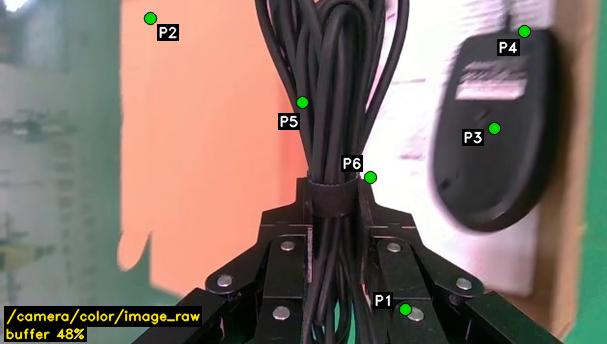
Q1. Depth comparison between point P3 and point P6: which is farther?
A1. It would be point P6.

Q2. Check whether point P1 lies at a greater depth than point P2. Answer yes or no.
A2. no

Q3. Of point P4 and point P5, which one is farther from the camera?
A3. Point P4 is further away.

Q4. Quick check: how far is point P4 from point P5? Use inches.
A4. About 5.1 inches apart.

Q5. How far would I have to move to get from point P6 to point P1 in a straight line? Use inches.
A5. Around 7.5 inches.

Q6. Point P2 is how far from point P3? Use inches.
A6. About 14.1 inches apart.

